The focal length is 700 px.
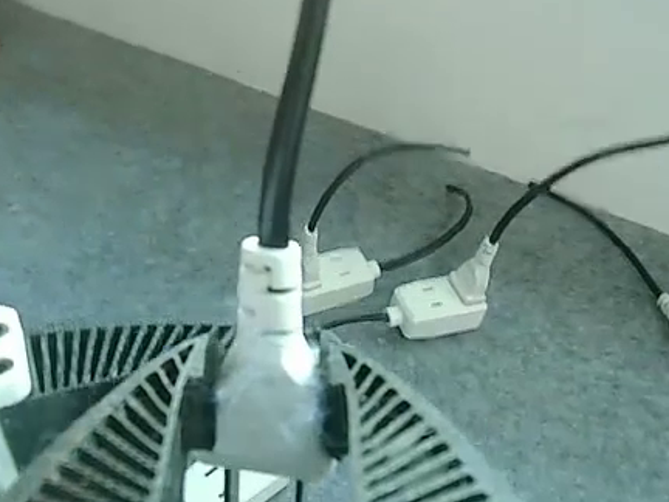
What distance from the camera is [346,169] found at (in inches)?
18.48

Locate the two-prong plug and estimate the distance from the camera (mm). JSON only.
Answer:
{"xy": [274, 298], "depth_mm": 117}

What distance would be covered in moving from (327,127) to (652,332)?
254 mm

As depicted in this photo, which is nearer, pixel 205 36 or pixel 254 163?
pixel 254 163

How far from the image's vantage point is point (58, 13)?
2.139ft

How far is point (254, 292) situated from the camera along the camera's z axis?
0.118 m

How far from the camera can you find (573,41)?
425mm

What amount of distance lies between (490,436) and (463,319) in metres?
0.065

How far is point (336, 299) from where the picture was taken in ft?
1.333

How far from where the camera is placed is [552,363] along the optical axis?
388 millimetres

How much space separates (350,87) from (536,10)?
15.7 centimetres

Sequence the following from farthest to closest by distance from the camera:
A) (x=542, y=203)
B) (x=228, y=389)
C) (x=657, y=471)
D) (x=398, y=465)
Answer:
(x=542, y=203) > (x=657, y=471) > (x=228, y=389) > (x=398, y=465)

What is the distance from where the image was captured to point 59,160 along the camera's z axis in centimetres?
47.9

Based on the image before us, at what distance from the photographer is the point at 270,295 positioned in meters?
0.117

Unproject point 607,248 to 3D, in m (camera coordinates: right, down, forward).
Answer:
(0.170, -0.002, 0.445)

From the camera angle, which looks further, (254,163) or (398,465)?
(254,163)

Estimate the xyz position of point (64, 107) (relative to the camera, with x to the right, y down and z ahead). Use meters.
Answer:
(-0.205, -0.108, 0.518)

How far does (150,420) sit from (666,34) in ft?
1.284
